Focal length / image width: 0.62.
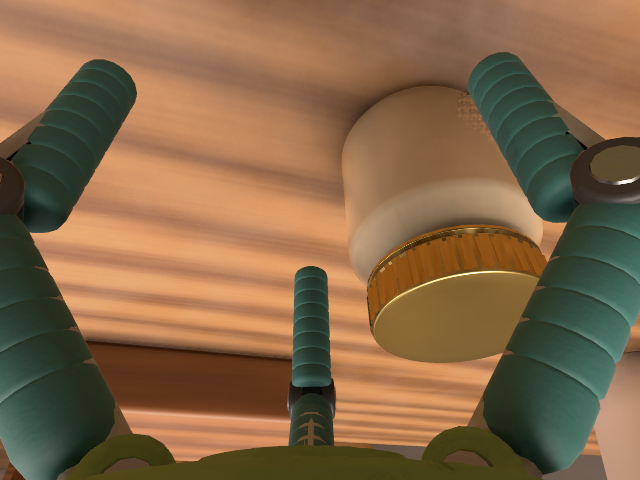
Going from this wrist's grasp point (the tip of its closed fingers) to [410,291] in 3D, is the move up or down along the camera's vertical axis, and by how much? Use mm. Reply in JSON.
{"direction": "down", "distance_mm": 40}

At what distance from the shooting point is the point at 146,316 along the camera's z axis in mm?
326

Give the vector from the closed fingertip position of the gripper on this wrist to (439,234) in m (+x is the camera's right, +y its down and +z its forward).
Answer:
(0.043, 0.022, 0.003)

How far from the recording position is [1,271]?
2.37 inches

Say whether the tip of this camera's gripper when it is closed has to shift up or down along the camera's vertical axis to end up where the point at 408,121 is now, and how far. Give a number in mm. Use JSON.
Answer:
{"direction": "up", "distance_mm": 24}

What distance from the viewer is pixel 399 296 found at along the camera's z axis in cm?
12.7

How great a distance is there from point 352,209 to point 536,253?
6.8 cm

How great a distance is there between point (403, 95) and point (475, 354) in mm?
112

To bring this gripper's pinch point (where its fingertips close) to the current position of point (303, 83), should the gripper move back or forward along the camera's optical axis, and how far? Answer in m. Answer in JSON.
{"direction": "forward", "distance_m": 0.051}

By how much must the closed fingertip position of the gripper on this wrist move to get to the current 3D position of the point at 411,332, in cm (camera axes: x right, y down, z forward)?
(3.7, 5.7, 1.7)

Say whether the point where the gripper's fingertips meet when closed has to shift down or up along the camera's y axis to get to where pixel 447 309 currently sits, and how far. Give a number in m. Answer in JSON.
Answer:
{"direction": "down", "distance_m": 0.047}

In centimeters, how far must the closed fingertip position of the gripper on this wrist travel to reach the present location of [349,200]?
4.7

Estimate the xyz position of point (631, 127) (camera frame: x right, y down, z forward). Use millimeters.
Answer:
(153, -55, 199)

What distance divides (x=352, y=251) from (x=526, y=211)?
0.209ft

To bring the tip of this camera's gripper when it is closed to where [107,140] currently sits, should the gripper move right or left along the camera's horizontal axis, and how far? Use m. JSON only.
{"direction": "left", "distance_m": 0.044}

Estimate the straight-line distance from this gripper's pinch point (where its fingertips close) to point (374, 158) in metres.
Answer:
0.043

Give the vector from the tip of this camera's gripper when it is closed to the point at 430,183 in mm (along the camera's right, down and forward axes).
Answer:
(42, 4, 9)

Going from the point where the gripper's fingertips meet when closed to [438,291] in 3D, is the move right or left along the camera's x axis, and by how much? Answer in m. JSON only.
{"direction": "right", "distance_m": 0.041}

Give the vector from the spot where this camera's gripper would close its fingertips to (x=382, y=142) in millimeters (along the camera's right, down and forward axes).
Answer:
(30, -16, 35)

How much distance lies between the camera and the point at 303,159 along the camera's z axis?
21.0 cm
